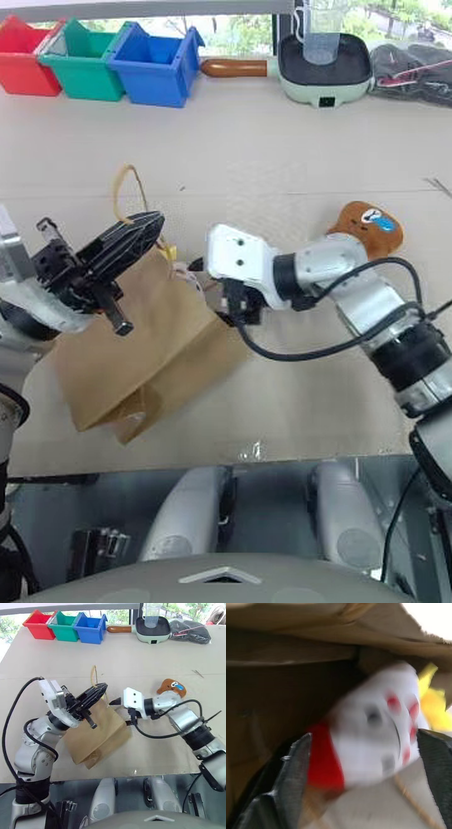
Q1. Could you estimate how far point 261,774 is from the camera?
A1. 6.5 centimetres

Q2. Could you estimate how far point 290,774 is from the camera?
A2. 7.1 centimetres

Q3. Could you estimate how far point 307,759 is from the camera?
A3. 9.4 centimetres

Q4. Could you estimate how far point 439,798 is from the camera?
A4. 7.4 centimetres

